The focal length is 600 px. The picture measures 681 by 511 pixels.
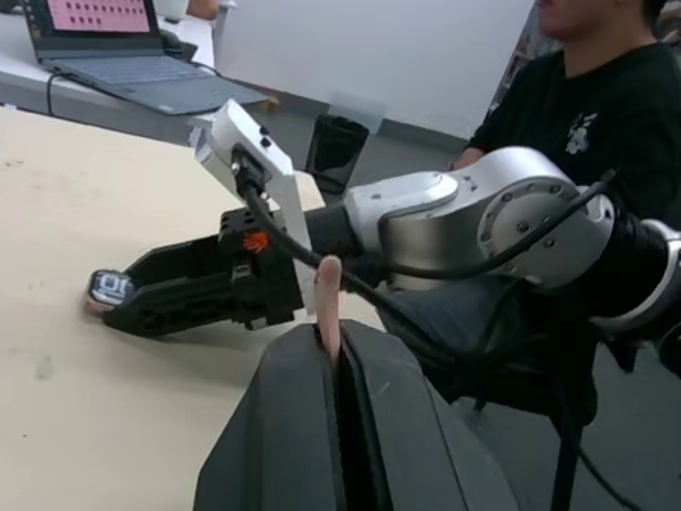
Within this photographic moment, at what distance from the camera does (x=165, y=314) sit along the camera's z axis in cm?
31.5

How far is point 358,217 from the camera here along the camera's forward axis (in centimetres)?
32.8

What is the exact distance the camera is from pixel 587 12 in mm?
974

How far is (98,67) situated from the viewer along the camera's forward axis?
34.46 inches

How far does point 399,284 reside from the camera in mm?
344

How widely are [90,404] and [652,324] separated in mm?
305

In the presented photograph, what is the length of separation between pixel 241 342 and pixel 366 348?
0.271 meters

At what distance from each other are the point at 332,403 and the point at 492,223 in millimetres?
255

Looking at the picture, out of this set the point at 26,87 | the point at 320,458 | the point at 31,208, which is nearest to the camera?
the point at 320,458

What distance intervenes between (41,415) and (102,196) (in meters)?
0.260

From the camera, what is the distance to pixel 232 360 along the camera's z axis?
1.071ft

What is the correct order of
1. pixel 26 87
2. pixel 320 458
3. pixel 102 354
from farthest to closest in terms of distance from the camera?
pixel 26 87 > pixel 102 354 > pixel 320 458

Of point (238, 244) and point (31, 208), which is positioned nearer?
point (238, 244)

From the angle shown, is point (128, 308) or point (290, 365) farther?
point (128, 308)

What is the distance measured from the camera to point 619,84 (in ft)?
3.132

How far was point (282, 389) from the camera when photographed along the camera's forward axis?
0.241 feet

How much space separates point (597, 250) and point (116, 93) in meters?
0.687

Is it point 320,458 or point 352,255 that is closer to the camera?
point 320,458

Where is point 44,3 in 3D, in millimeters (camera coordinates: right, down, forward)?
(-428, -365, 846)

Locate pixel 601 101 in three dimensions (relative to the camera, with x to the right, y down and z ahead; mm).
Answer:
(392, -232, 959)

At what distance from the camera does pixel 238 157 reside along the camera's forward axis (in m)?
0.278

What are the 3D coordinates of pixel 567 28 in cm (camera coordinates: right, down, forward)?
(35.2, -35.3, 98.8)

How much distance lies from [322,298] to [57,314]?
0.269 m
